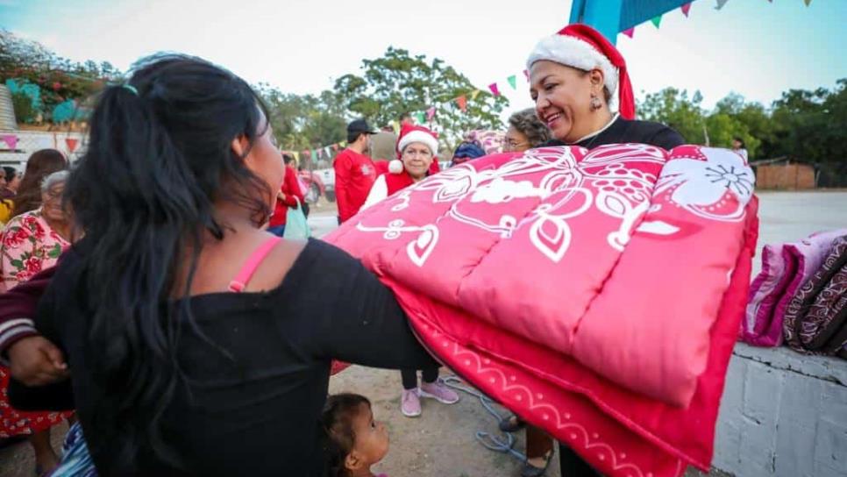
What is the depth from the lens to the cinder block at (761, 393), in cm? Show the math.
Opposite edges: (763, 365), (759, 424)
Physical size across the line of sight ≈ 28.5 cm
Size in the image = √((763 - 759)² + (424 - 365)²) = 59 px
Focal length ≈ 400 px
Distance = focal length · physical size / size in the image = 400 · 28.5 / 59 = 193.2 cm
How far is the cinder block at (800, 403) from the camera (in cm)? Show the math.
Opposite edges: (795, 373), (795, 426)
Physical size across the line of sight ≈ 23.6 cm
Size in the image = 426 - 373 = 53 px
Distance = focal length · physical size / size in the image = 400 · 23.6 / 53 = 178.1 cm
